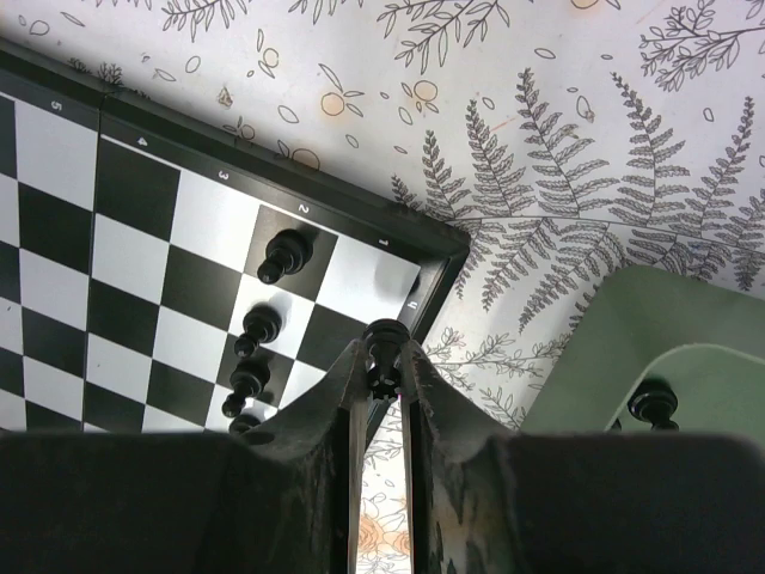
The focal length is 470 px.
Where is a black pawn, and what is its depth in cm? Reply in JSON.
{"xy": [288, 251], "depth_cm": 17.2}
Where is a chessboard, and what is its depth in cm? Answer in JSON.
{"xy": [141, 215], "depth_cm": 18.3}
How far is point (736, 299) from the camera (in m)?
0.167
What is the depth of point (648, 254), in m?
0.178
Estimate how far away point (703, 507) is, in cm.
3.0
